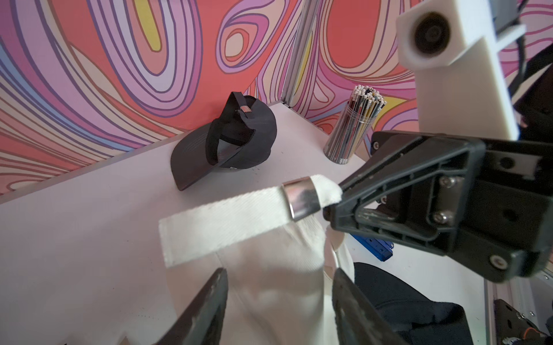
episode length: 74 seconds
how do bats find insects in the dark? Most insect-eating bats use echolocation, making high-pitched calls and listening for the echoes.
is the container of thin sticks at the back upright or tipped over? It's standing upright.
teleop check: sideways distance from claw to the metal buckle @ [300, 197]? Looks like 1.2 cm to the right.
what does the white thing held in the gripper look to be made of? Fabric, with a shiny metal-looking clasp
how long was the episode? 74 seconds
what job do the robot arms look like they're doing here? They seem to be handling a white fabric item by its strap, maybe to adjust or fasten it.
